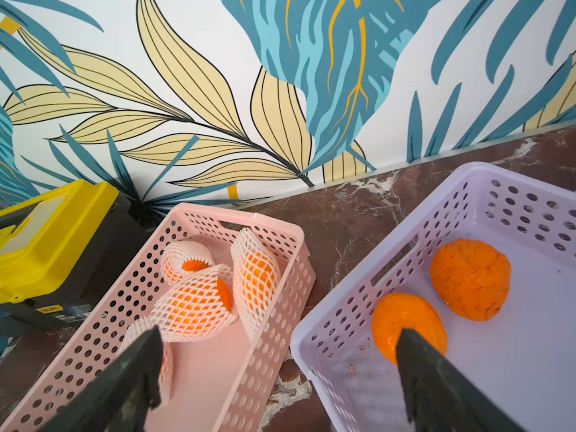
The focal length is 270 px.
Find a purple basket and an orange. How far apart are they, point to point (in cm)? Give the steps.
Purple basket: at (563, 359), depth: about 21.8 cm
Orange: at (470, 271), depth: about 23.2 cm
Offset across the image: about 9.1 cm
Depth offset = 23.2 - 21.8 = 1.4 cm
Total distance = sqrt(offset across the image^2 + depth offset^2) = sqrt(9.1^2 + 1.4^2) = 9.2 cm
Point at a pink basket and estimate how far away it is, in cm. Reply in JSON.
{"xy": [226, 368], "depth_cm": 32.1}
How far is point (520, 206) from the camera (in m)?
0.26
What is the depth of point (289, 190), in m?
0.51
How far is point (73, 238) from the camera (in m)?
0.37
